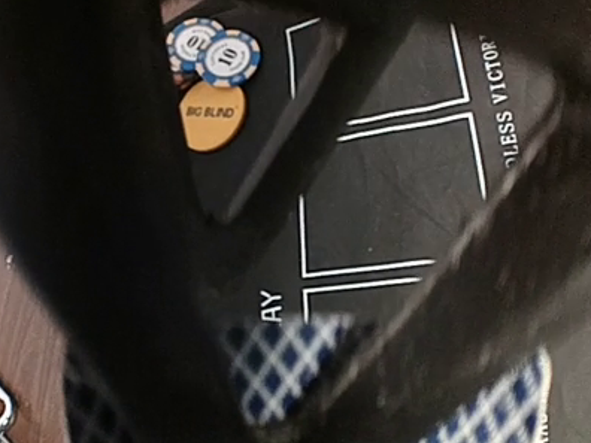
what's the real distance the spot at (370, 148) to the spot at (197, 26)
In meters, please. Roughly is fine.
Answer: 0.14 metres
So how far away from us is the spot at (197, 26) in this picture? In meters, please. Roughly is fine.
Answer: 0.30 metres
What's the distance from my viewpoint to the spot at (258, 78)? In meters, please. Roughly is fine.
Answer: 0.29 metres
